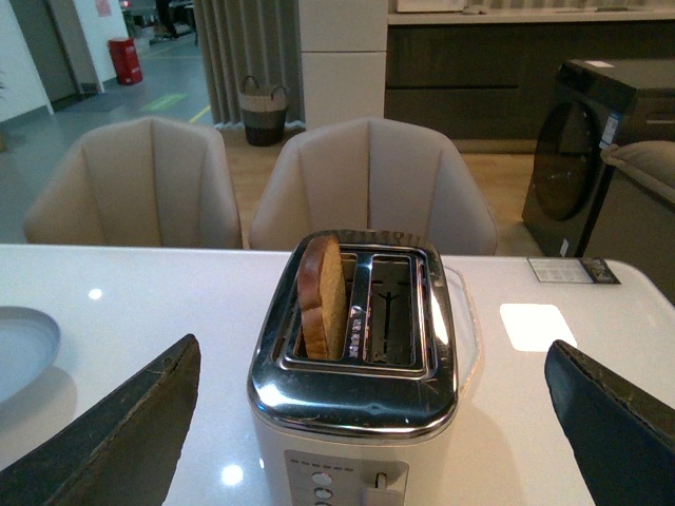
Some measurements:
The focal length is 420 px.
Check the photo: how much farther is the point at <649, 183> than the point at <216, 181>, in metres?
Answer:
0.47m.
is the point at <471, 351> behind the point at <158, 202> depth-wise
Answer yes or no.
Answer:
No
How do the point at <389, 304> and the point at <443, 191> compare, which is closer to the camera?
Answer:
The point at <389, 304> is closer to the camera.
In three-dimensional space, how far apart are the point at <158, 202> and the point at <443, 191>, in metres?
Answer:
About 0.66m, straight-line.
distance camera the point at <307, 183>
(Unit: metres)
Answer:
Depth: 0.89m.
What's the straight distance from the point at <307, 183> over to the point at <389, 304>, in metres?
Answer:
I'd say 0.49m.
